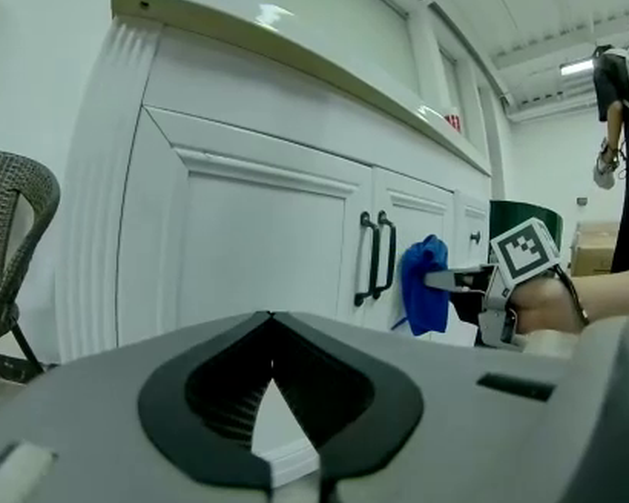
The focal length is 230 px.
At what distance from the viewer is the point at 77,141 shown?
0.358ft

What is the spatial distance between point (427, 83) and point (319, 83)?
193.2cm

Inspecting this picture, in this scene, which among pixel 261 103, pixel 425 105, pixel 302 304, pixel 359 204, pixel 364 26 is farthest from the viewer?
pixel 364 26

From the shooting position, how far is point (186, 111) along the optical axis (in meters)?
0.159

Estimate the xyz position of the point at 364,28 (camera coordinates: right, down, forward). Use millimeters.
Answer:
(419, -1493, 1147)

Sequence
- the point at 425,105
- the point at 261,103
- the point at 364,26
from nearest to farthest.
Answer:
the point at 261,103
the point at 425,105
the point at 364,26

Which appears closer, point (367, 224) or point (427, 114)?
point (367, 224)

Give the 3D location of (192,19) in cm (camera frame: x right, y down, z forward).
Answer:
(-10.7, -21.2, 12.6)

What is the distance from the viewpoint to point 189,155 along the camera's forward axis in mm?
169

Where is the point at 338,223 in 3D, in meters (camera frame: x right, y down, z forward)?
(0.030, -0.035, 0.290)

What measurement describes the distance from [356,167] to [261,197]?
0.146m

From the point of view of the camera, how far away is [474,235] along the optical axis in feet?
1.952

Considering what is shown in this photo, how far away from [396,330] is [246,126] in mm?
392

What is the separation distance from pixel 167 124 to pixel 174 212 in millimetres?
78

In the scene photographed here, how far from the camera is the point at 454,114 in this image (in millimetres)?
656

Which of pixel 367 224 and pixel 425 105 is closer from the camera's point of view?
pixel 367 224

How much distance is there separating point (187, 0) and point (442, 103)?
6.535 feet

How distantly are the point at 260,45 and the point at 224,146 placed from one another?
4.80 inches

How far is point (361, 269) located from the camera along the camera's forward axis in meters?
0.324

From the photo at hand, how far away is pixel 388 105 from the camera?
308 millimetres

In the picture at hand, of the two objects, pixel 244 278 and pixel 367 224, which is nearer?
pixel 244 278

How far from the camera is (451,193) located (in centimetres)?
49.5

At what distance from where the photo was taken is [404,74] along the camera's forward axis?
1441mm
